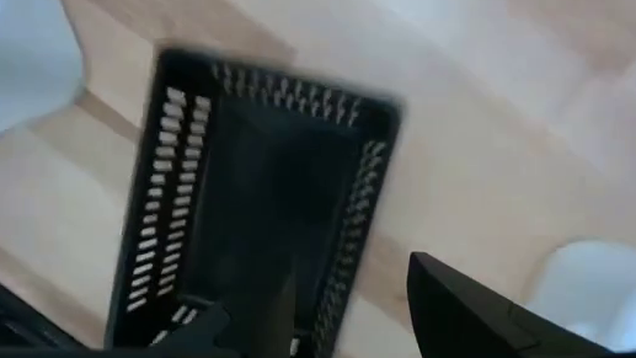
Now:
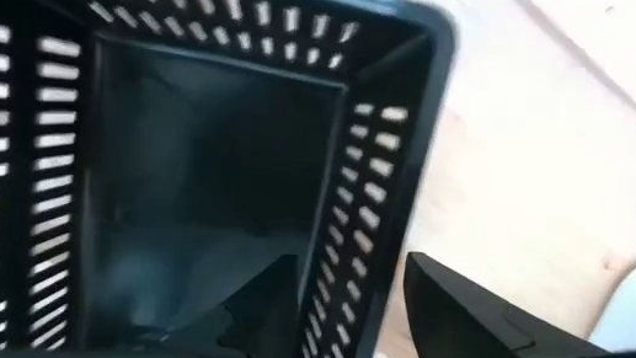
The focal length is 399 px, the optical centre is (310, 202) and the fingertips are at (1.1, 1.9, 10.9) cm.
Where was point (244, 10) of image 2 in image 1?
[303, 87]
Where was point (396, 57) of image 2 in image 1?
[381, 120]
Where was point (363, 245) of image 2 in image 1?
[357, 227]
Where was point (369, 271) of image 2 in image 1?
[357, 246]
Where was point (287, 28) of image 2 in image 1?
[324, 98]
